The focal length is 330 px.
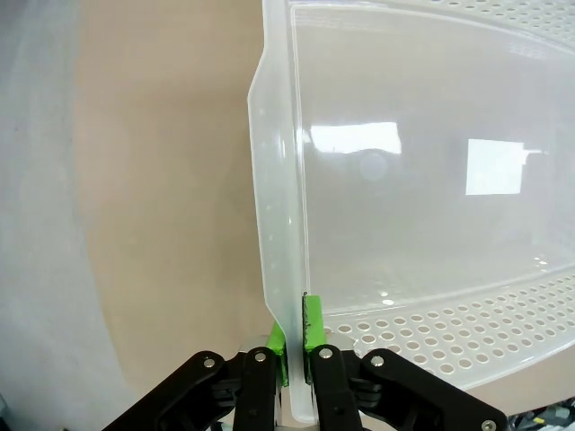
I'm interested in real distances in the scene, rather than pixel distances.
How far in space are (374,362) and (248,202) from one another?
0.153 m

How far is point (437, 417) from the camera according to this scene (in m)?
0.073

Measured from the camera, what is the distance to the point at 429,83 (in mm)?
178

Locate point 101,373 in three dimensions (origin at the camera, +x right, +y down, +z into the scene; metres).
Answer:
(-0.212, 0.176, 0.302)

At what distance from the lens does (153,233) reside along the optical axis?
242 mm

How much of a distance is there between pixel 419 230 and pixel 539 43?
0.175 metres

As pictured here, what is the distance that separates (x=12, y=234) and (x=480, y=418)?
41.2cm

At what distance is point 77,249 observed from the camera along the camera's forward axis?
0.257 m

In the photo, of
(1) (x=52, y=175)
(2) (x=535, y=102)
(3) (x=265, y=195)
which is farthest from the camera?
(1) (x=52, y=175)

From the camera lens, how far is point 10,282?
0.951 ft

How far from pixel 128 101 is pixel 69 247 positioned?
5.91 inches

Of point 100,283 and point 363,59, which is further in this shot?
point 100,283

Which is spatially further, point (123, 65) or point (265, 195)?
point (123, 65)

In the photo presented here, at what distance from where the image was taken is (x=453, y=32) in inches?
6.50

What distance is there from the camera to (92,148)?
8.96 inches

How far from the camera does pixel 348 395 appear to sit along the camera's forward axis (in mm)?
82

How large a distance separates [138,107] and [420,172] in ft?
0.665

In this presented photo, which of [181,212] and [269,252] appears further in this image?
[181,212]

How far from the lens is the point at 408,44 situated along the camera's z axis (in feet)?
0.566

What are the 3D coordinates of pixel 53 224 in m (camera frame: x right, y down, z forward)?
(-0.222, 0.005, 0.254)

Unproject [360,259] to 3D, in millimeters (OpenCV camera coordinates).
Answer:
(48, 26, 208)

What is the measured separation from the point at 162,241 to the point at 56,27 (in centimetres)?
22.2

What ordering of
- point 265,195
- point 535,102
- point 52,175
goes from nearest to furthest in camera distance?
point 265,195, point 535,102, point 52,175
